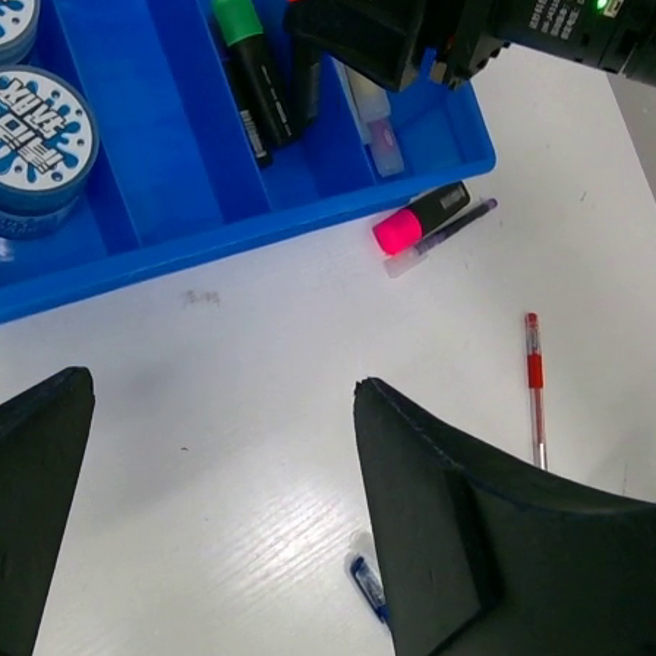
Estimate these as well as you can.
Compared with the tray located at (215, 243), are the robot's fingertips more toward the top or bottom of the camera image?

The robot's fingertips are closer to the bottom edge than the tray located at (215, 243).

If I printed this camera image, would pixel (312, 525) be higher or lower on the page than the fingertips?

In the camera image, pixel (312, 525) appears lower than the fingertips.

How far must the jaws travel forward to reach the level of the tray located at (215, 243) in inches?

The forward offset of the tray located at (215, 243) from the gripper's fingertips along the gripper's pointing direction is 5.0 inches.

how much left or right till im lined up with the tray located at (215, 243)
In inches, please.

Taken left-right from the claw, the tray located at (215, 243) is located 0.3 inches left.

